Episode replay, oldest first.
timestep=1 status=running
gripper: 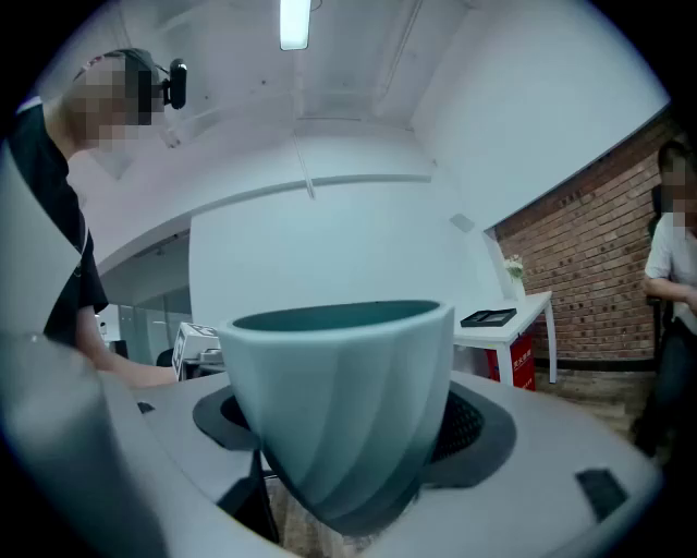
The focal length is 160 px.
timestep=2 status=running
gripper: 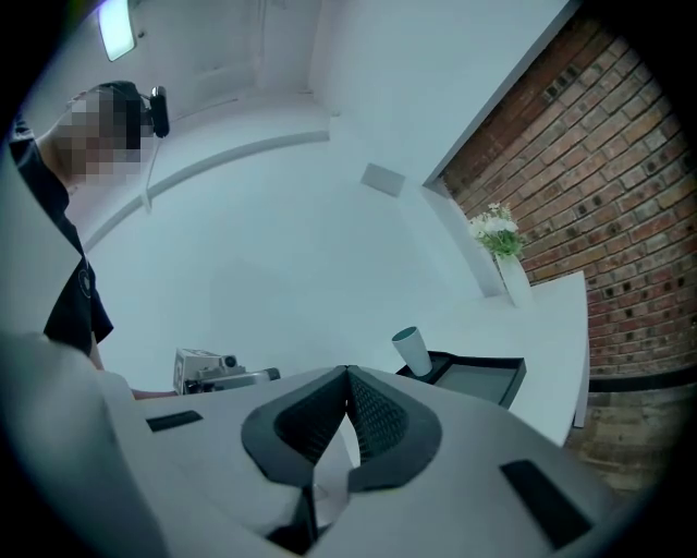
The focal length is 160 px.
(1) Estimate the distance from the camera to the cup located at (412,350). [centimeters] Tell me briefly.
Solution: Looks like 36.9 centimeters.
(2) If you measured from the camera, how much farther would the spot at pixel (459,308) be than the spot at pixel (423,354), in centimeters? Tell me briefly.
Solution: Just about 34.4 centimeters.
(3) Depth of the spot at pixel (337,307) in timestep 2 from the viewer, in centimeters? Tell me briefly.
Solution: Somewhere near 64.3 centimeters.
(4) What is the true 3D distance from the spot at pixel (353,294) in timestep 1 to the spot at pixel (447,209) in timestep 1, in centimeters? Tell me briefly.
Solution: 120.4 centimeters or so.
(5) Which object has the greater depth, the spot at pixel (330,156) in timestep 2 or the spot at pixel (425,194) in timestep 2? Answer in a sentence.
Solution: The spot at pixel (330,156) in timestep 2 is the farther one.
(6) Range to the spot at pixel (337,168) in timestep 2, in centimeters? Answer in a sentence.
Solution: It's 85.2 centimeters away.
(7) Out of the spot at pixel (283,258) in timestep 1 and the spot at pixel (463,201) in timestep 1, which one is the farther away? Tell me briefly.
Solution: The spot at pixel (463,201) in timestep 1.
